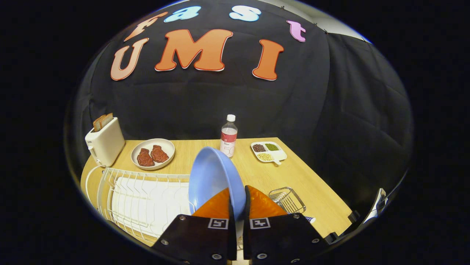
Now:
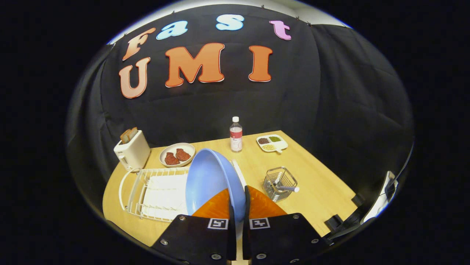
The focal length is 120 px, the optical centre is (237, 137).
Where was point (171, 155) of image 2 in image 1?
[146, 152]
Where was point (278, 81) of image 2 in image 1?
[284, 82]
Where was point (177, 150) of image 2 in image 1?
[154, 147]
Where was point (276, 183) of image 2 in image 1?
hidden
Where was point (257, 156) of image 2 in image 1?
[251, 167]
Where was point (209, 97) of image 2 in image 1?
[202, 88]
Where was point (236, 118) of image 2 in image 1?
[232, 117]
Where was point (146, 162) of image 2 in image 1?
[116, 158]
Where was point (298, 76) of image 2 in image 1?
[306, 80]
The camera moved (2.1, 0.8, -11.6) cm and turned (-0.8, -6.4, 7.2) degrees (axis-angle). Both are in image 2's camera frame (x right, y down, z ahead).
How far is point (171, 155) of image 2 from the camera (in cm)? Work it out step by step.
In image 1: (146, 152)
Lens distortion: too large to triangulate
Depth ≈ 51.8 cm
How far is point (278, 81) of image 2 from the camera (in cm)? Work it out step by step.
In image 1: (284, 82)
Lens distortion: too large to triangulate
Depth ≈ 66.7 cm
